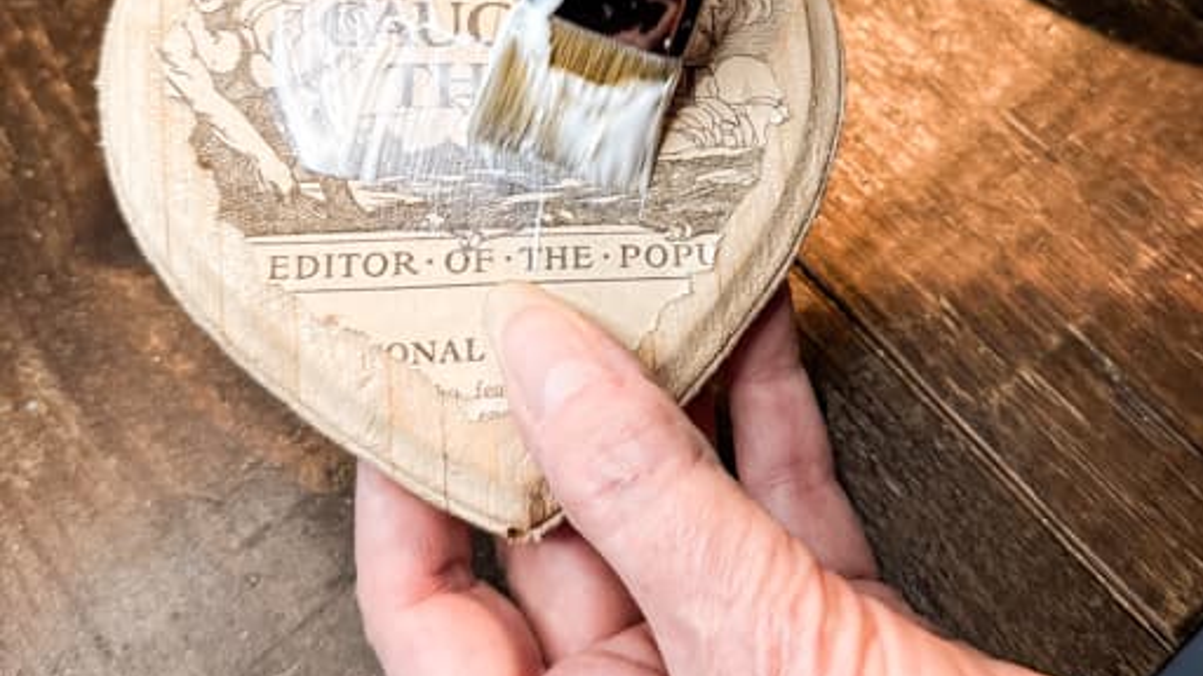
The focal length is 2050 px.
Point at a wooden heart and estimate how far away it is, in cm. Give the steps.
Position in the image: (388, 191)
Edges: (99, 99), (804, 226)
Apparent size = √((804 − 99)² + (226 − 99)²) = 716 px
True size ≈ 10.0 cm
Distance from the camera = focal length × true size / apparent size = 2050 × 10.0 / 716 = 28.6 cm
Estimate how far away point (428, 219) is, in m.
0.282
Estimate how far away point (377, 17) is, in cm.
29.5
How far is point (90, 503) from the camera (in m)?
0.296
